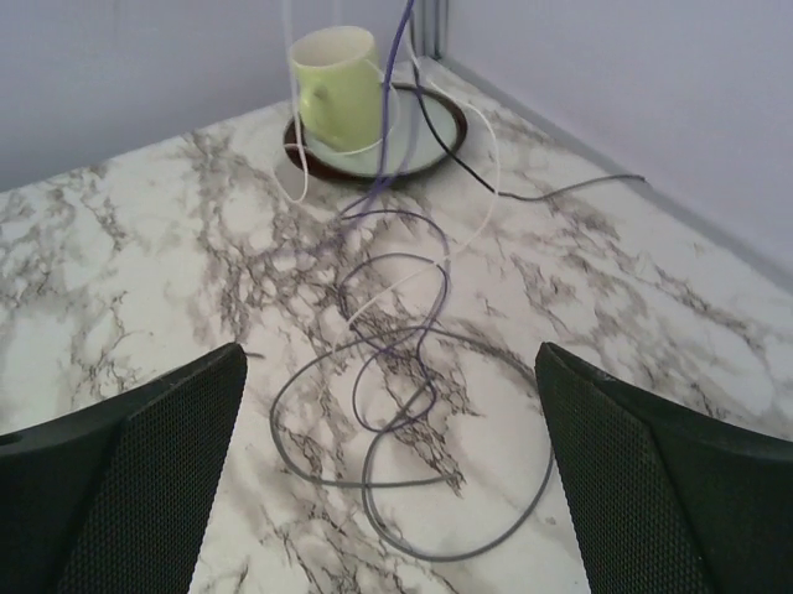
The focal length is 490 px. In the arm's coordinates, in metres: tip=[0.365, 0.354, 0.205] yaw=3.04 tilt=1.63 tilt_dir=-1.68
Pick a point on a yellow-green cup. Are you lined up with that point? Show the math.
Yellow-green cup: pixel (351, 74)
Spot straight below the gripper: (412, 545)
Gap right in the picture ≈ -0.042 m
Gap up in the picture ≈ 0.366 m
Picture right, in the arm's axes = (cos(yaw), sin(yaw)) = (cos(3.04), sin(3.04)) = (-0.995, 0.101)
Picture up, in the arm's axes = (-sin(yaw), cos(yaw)) = (-0.101, -0.995)
Move = gap right × picture right + gap up × picture up = -0.042 × (-0.995, 0.101) + 0.366 × (-0.101, -0.995) = (0.005, -0.368) m
Target = tip + move = (0.365, 0.354) + (0.005, -0.368) = (0.370, -0.014) m
Length of the move = √(0.005² + (-0.368)²) = 0.368 m
Lined up (within 0.02 m)? 0.368 ≥ 0.02, so no
